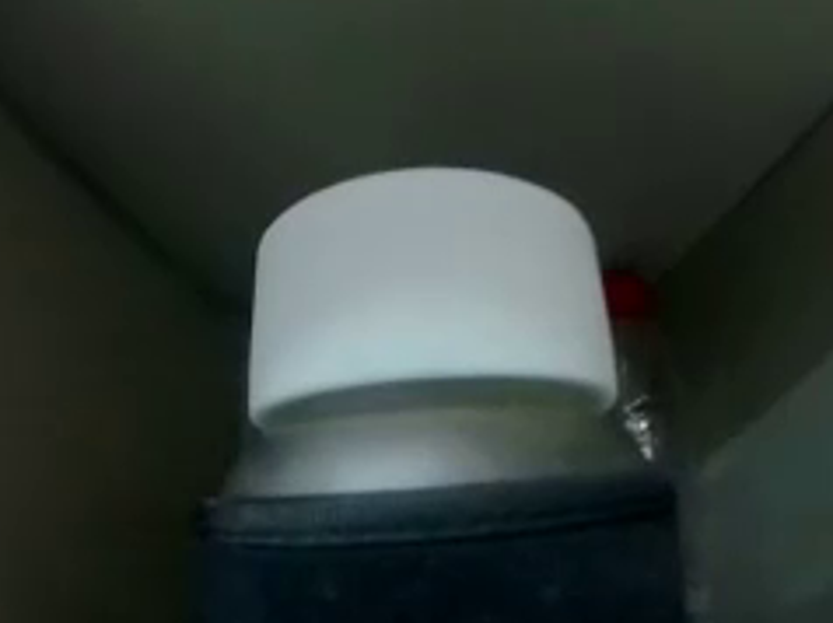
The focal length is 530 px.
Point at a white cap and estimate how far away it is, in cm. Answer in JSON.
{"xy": [390, 278], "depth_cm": 8.6}
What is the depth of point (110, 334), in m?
0.180
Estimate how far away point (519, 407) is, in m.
0.086
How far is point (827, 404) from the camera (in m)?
0.171
